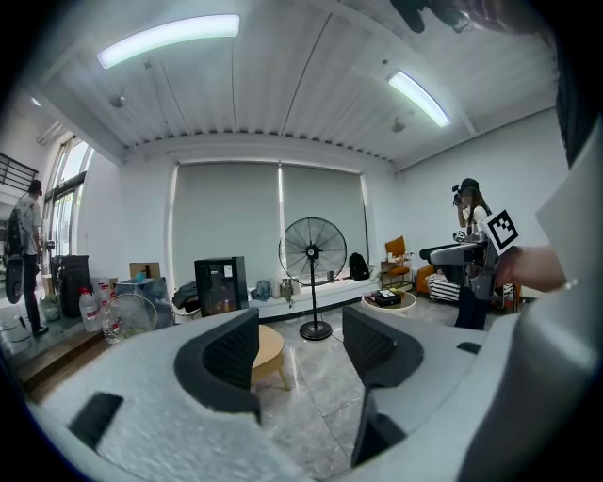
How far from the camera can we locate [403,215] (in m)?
2.940

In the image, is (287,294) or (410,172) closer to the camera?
(287,294)

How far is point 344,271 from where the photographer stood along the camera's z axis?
104.46 inches

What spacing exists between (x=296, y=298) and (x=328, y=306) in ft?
1.966

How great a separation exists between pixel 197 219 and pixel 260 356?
205.8 cm

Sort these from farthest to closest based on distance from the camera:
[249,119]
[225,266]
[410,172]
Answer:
[410,172] > [249,119] > [225,266]

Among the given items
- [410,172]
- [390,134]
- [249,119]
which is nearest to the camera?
[249,119]

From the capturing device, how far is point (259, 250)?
2197 millimetres

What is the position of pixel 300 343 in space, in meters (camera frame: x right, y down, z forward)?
(-0.014, 1.205, 1.435)

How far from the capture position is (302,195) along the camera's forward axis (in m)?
2.475

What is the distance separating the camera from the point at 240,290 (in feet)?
3.981

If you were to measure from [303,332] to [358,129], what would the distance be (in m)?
3.148

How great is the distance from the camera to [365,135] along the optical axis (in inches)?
80.66

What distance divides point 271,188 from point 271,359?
2.275 metres

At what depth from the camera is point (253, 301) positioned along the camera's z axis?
6.182 feet

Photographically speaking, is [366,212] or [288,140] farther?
[366,212]

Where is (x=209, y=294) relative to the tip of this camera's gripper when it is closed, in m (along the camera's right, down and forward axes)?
(-0.812, 0.430, 0.970)

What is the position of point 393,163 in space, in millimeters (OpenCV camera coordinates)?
(2243, -1859, 2877)

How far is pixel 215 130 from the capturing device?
1.677m

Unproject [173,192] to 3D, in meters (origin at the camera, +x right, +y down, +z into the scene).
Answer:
(-2.025, -0.746, 1.755)

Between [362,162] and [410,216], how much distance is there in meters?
1.631

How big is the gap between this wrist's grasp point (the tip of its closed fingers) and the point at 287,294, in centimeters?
206.4

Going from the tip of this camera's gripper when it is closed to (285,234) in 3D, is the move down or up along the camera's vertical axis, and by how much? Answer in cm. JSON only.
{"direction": "up", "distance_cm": 10.5}

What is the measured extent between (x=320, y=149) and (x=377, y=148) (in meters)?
1.224

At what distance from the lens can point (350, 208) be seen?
2797 mm

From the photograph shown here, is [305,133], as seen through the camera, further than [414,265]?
No

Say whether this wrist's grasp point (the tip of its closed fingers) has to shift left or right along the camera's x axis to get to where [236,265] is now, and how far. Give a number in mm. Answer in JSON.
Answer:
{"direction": "left", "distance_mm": 565}
